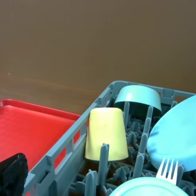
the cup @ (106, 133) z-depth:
0.285 m
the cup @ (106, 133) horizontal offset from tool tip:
left: 0.009 m
